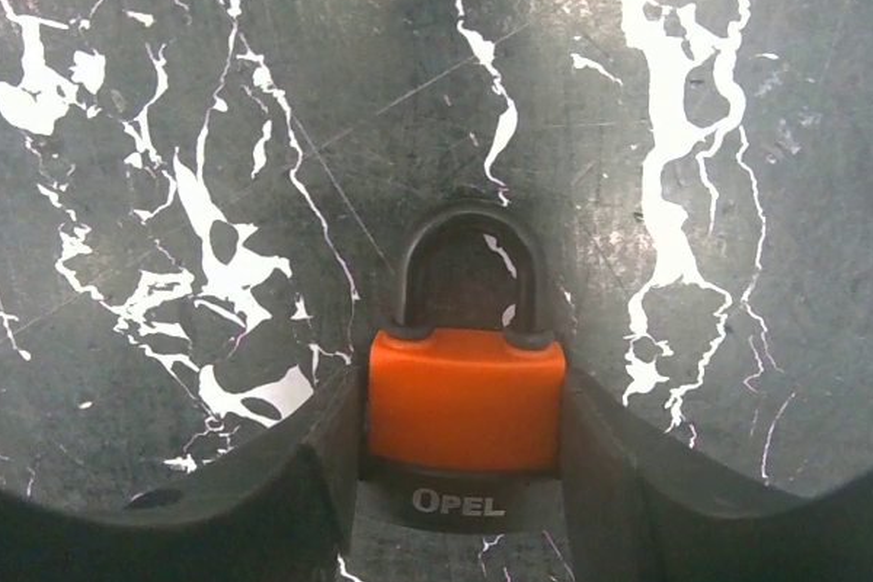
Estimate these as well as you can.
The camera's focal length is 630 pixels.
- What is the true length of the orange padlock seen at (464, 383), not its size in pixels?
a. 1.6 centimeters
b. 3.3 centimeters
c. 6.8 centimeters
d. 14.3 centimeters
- c
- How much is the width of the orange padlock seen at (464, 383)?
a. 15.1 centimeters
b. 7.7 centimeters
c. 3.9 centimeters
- c
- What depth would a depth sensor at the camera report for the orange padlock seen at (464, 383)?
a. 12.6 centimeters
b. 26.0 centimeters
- a
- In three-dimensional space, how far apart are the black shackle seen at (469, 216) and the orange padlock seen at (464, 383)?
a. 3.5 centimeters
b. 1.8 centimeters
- a
